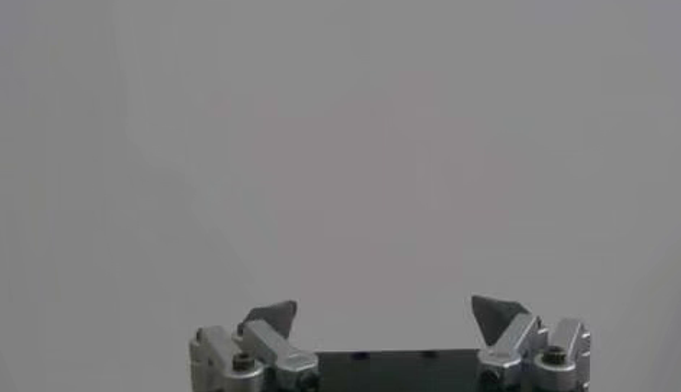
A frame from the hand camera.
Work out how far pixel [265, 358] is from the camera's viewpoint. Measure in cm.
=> 16.2 cm
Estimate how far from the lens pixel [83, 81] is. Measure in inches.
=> 29.8 in
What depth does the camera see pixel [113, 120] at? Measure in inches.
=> 29.0 in
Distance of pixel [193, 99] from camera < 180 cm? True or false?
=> true
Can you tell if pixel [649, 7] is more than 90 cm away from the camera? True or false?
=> false
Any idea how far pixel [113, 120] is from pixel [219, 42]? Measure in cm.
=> 19.7 cm
